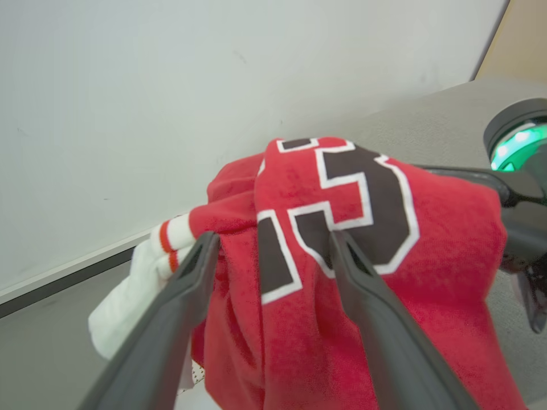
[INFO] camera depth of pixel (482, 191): 10.3 centimeters
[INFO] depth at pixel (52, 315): 60.2 centimeters
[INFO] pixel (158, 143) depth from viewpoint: 60.6 centimeters
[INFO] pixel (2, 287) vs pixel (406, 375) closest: pixel (406, 375)
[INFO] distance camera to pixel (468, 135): 57.6 centimeters
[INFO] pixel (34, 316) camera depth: 59.4 centimeters
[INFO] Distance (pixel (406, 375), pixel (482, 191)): 7.9 centimeters
